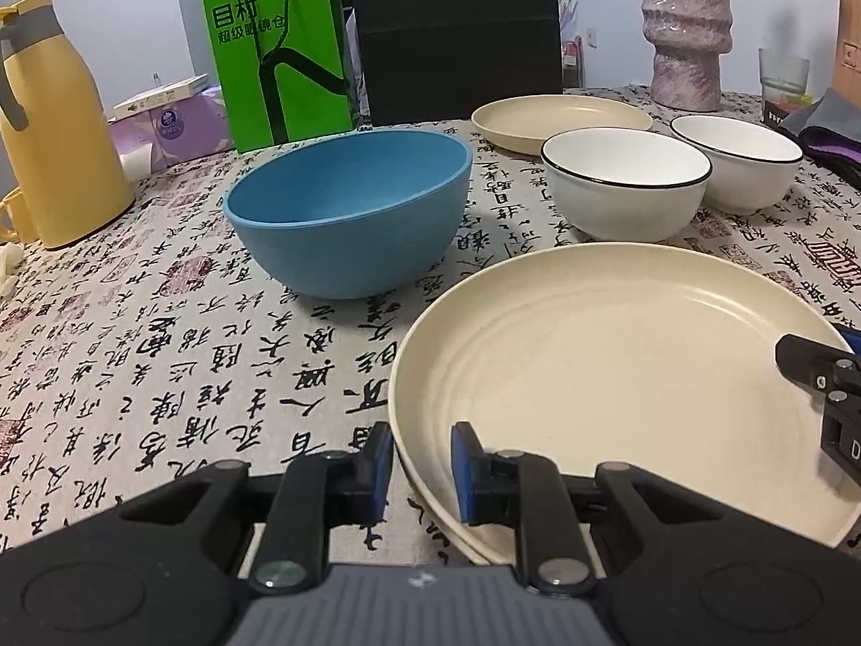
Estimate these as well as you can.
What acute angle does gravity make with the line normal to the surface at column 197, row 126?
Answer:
88 deg
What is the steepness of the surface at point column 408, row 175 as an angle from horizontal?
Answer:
67 deg
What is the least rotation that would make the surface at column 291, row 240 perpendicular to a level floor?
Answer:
14 deg
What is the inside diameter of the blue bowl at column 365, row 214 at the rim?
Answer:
5.8 in
